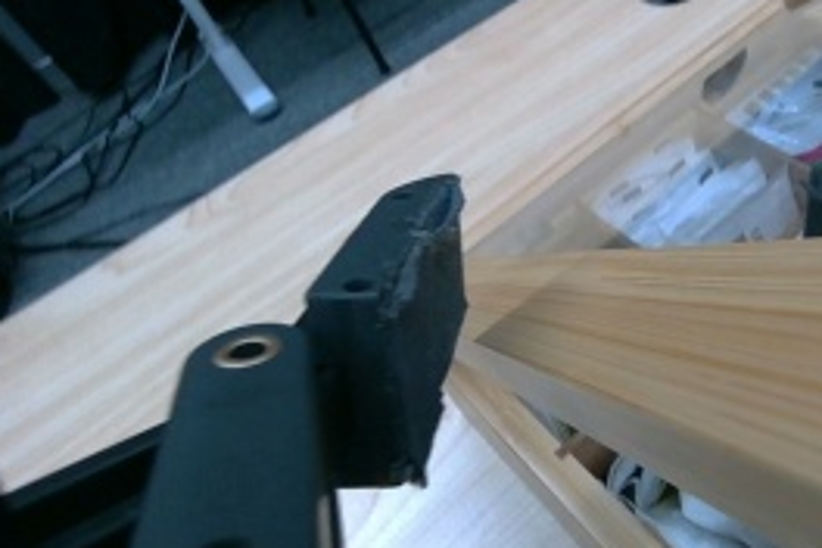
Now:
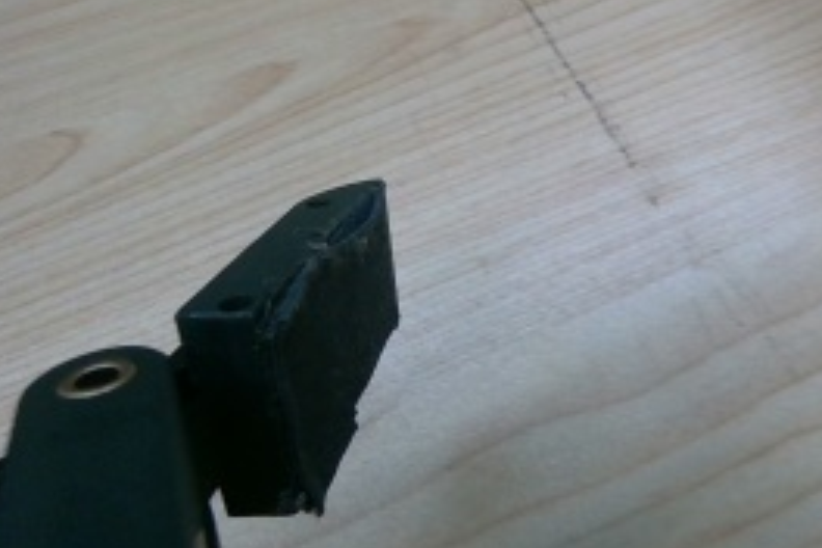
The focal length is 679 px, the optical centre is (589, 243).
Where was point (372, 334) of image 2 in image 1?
on the gripper
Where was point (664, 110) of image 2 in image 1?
out of view
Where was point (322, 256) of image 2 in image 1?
on the gripper
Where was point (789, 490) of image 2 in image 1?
out of view
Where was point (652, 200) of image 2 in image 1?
out of view
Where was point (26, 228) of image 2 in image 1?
out of view
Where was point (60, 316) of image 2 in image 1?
out of view
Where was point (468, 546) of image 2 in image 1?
out of view
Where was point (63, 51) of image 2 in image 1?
out of view
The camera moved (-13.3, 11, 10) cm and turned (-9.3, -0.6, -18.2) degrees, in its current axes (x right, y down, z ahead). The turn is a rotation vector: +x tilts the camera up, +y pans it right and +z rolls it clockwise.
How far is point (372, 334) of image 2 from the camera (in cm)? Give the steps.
Match in image 1: it moves with the camera, so can't triangulate
Depth ≈ 9.3 cm
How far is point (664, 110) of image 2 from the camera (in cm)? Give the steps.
Match in image 1: out of view, so can't triangulate
Depth ≈ 16.1 cm
